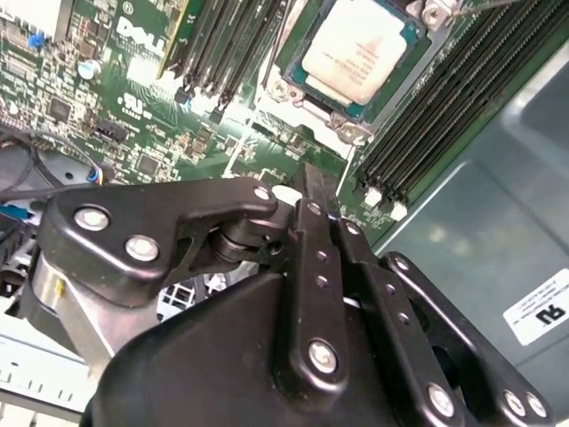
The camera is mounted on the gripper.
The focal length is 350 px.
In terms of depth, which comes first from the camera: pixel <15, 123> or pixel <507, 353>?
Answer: Pixel <507, 353>.
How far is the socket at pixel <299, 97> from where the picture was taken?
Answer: 7.7in.
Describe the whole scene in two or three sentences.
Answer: A black robotic gripper with silver screws reaches over a green circuit board. The board holds a processor with a silver metal lid, with long dark memory slots on either side of it. A grey metal surface with a white label is visible on the right.
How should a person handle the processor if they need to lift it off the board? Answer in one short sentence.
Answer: Hold it gently by its edges and avoid touching the contacts underneath.
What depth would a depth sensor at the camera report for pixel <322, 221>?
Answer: 4.6in.
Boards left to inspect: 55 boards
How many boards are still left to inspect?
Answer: 55 boards
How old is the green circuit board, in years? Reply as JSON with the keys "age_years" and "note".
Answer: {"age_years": null, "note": "The board's age can't be told from the photo."}
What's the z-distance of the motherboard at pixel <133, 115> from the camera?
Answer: 8.2in.
